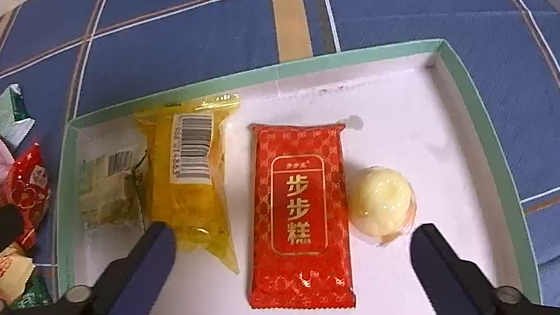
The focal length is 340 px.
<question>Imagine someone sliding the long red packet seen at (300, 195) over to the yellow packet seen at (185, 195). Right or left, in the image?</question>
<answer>Left.</answer>
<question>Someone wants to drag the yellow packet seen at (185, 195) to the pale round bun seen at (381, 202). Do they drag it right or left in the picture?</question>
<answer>Right.</answer>
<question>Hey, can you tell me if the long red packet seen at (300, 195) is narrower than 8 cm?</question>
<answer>Yes.</answer>
